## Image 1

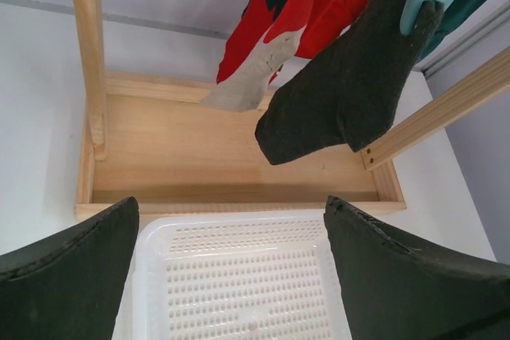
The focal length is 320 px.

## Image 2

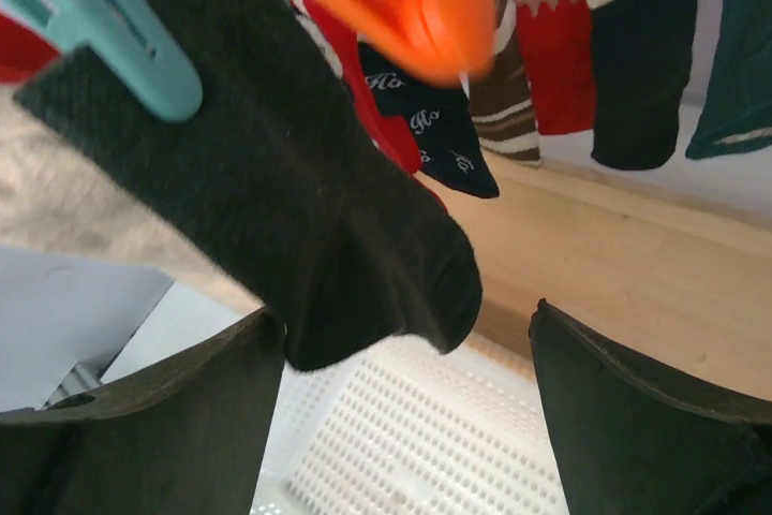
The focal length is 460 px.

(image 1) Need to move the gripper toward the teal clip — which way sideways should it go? right
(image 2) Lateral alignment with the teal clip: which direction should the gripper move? left
